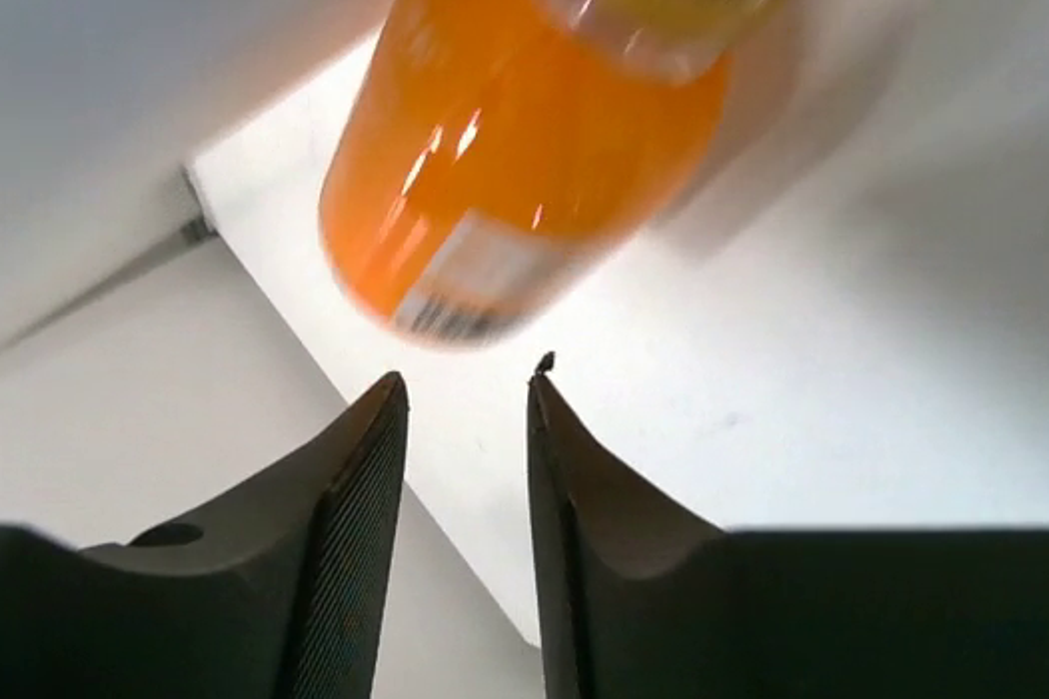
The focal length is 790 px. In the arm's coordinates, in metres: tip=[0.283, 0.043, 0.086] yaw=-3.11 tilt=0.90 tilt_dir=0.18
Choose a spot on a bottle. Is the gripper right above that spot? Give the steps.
Bottle: at (540, 126)
Going straight down, the gripper lands at: (731, 196)
Gap right in the image: about -0.010 m
Gap up in the image: about 0.044 m
Image right, in the arm's axes = (cos(yaw), sin(yaw)) = (cos(-3.11), sin(-3.11)) = (-1.000, -0.032)
Image up, in the arm's axes = (-sin(yaw), cos(yaw)) = (0.032, -1.000)
Move = gap right * image right + gap up * image up = -0.010 * (-1.000, -0.032) + 0.044 * (0.032, -1.000) = (0.011, -0.044) m
New position = tip + move = (0.283, 0.043) + (0.011, -0.044) = (0.294, -0.001) m
Length of the move = sqrt(0.011^2 + (-0.044)^2) = 0.045 m
Lined up (within 0.02 m)? 0.045 >= 0.02, so no
